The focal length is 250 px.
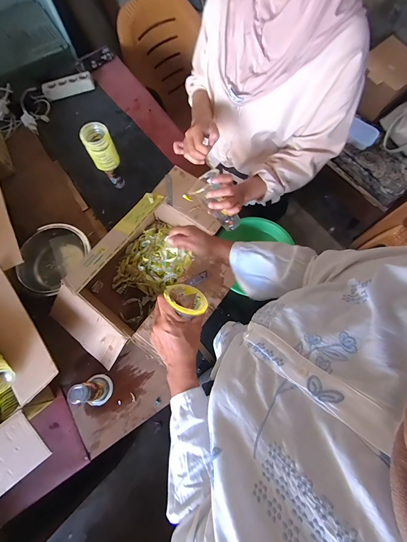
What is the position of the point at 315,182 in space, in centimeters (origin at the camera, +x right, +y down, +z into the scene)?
(64.9, -51.4, 145.7)

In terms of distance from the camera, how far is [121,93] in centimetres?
100.3

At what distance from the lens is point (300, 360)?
25.0cm

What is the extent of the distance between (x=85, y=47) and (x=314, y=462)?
1.766 m

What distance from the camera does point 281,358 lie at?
0.263m

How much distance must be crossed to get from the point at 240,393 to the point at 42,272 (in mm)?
801

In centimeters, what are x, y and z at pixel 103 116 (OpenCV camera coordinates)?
(-39.8, -61.6, 100.4)

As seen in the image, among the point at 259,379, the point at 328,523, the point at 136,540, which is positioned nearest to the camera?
the point at 328,523

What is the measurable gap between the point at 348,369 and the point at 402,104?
5.672ft

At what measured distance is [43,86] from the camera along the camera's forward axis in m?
1.008

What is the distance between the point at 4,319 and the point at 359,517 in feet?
2.438

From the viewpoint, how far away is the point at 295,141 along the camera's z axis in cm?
57.6

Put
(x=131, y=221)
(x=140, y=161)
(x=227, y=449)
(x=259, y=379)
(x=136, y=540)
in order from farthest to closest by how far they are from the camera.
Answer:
(x=136, y=540) > (x=140, y=161) > (x=131, y=221) > (x=259, y=379) > (x=227, y=449)

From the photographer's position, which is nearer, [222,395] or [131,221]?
[222,395]

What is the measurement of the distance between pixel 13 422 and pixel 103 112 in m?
1.070

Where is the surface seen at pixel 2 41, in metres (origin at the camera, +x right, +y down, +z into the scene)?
(-0.912, -1.042, 1.144)

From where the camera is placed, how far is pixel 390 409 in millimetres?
178

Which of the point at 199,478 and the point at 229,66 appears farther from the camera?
the point at 229,66

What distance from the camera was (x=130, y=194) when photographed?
2.881 ft

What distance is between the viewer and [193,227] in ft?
1.822

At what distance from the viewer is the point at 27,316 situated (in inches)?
24.18

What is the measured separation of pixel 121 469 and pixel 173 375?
114.4cm

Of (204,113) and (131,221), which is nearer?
(204,113)
